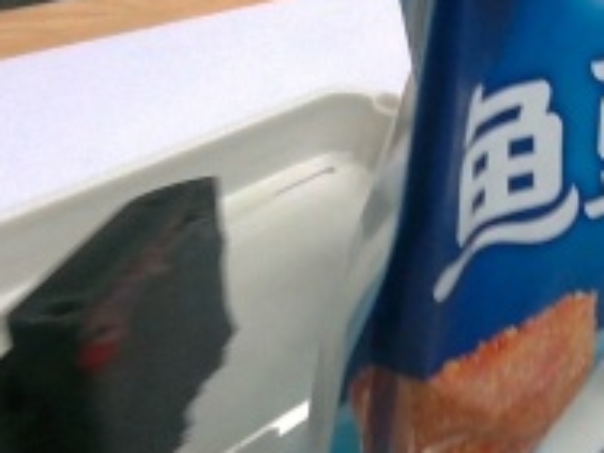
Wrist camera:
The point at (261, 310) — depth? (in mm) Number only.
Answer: 279
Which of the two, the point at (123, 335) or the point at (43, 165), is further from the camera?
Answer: point at (43, 165)
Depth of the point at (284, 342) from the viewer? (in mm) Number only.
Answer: 270
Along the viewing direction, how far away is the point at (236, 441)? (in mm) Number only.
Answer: 241
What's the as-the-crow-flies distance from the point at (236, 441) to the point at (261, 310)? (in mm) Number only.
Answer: 55
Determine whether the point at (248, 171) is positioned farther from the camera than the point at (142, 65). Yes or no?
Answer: no
